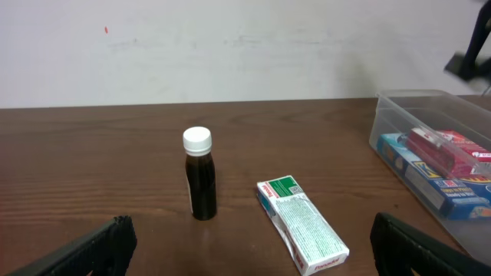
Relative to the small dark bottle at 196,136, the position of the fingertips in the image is lower.
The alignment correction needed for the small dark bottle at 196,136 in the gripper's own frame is 5.2 cm to the left and 4.0 cm down.
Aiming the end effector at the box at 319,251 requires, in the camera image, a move down.
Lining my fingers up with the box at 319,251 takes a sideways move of 7.1 cm to the right.
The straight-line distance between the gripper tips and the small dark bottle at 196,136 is 17.5 cm.
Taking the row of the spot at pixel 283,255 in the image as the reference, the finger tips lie above it.
